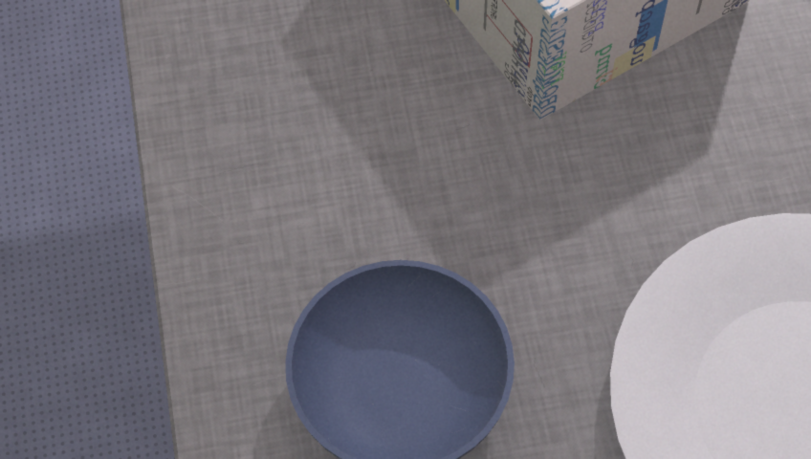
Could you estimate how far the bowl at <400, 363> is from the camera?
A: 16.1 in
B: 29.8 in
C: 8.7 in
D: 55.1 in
B
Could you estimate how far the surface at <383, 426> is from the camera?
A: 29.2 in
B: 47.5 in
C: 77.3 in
A
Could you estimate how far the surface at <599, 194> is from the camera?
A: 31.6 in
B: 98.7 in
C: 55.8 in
A
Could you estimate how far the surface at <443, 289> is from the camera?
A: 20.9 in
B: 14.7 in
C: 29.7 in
C
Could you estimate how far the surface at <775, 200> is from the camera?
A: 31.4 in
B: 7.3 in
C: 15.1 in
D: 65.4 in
A
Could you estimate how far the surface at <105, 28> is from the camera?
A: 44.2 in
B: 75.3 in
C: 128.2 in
B
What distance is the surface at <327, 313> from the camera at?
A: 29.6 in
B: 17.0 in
A
